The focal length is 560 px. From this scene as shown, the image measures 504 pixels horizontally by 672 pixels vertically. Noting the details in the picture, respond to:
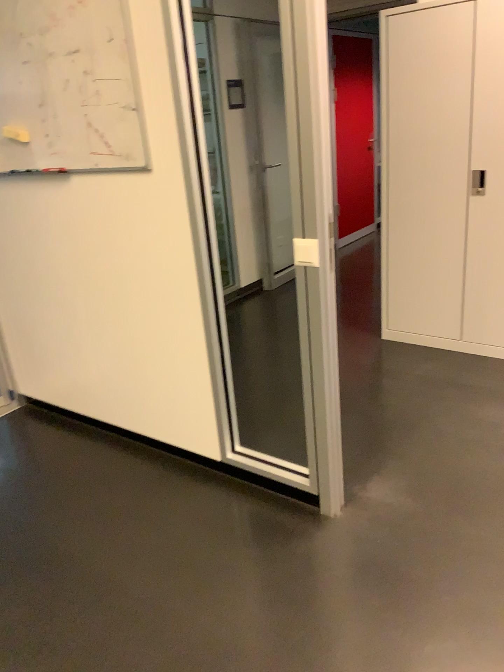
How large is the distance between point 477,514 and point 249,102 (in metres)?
3.57

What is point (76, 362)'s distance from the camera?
2758mm

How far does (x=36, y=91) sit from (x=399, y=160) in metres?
1.95

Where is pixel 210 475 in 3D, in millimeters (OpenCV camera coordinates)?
(-176, 630, 2410)

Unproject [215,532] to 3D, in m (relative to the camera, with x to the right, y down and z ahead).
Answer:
(-0.13, 0.76, 2.07)

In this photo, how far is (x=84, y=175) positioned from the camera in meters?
2.30

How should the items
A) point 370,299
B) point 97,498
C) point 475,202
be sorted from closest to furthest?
point 97,498
point 475,202
point 370,299

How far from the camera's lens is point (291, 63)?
1635 millimetres

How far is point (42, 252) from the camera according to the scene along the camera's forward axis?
2.68 m

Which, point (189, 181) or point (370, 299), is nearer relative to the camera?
point (189, 181)

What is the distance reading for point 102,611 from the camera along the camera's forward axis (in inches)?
70.4

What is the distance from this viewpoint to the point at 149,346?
7.81 ft

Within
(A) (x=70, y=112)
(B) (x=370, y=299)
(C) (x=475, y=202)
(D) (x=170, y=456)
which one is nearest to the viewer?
(A) (x=70, y=112)

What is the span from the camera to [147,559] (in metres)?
1.99

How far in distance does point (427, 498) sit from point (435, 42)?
7.44 feet

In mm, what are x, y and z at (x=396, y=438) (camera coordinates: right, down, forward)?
(661, 499, 2545)

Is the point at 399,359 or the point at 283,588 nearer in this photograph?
the point at 283,588

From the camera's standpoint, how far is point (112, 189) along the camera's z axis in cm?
222

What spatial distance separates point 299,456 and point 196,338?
69 centimetres

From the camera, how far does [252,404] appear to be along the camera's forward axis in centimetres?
297

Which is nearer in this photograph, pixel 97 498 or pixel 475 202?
pixel 97 498

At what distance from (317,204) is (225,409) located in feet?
3.28

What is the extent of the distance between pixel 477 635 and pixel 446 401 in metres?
1.38
